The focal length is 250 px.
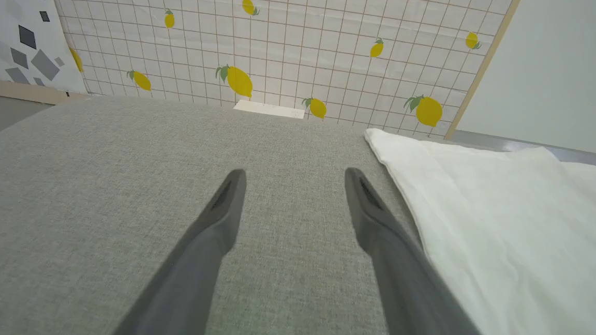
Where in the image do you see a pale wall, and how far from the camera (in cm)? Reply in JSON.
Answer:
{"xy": [550, 59], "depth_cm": 81.6}

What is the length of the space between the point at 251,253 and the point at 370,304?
2.86 inches

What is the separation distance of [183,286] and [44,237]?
0.155 meters

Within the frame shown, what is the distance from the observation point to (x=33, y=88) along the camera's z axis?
2.912ft

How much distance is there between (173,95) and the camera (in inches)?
33.58

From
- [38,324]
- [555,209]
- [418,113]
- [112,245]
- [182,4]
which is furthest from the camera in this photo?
[418,113]

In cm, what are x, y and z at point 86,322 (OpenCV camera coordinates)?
(-10.2, 7.5, 11.5)

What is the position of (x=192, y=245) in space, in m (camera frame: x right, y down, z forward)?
(-0.031, 0.023, 0.072)

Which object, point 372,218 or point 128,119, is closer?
point 372,218

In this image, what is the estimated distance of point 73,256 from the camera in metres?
0.139

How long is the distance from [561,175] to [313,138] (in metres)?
0.267

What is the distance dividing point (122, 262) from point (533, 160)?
0.400m

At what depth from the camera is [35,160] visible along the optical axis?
0.203 meters

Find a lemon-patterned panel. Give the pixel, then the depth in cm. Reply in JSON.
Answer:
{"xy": [286, 44], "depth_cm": 71.6}

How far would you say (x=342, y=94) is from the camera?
79.0 centimetres

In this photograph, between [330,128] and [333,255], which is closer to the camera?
[333,255]

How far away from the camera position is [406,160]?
0.259 meters

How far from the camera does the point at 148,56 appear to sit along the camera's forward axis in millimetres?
774

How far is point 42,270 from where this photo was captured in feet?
0.426
